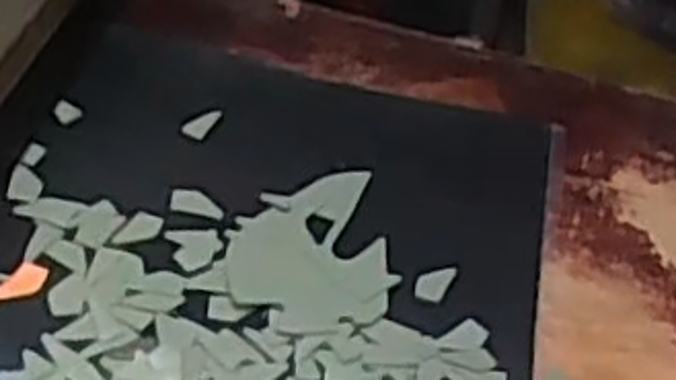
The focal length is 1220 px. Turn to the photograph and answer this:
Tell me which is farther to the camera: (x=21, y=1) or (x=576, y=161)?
(x=576, y=161)

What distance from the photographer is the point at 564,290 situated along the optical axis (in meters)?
0.656

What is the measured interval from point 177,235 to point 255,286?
56 millimetres

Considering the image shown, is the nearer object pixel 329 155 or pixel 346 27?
pixel 329 155

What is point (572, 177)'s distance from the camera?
28.45 inches

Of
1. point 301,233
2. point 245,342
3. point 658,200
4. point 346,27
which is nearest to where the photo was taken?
point 245,342

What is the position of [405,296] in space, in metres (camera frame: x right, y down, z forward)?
(0.035, 0.055, 0.627)

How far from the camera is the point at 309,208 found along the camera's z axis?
0.669 meters

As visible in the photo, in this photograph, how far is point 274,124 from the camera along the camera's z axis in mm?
708

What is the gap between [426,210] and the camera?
67.7cm

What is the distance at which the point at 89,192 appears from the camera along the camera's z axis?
0.648 meters

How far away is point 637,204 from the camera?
717 mm

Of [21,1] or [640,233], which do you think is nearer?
[21,1]

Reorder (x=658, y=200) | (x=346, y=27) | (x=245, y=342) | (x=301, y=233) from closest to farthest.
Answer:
1. (x=245, y=342)
2. (x=301, y=233)
3. (x=658, y=200)
4. (x=346, y=27)

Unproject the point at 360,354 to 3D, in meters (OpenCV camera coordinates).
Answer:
(0.011, 0.080, 0.594)

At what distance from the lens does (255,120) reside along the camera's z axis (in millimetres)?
705

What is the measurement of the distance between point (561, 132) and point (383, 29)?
0.141m

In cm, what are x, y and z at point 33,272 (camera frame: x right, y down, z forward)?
(-14.2, 3.9, 60.2)

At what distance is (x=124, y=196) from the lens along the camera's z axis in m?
0.650

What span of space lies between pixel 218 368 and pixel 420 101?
23.9cm

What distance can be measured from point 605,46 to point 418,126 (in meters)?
0.922

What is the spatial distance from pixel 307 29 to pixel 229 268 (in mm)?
229

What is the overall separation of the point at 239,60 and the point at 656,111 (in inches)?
10.73
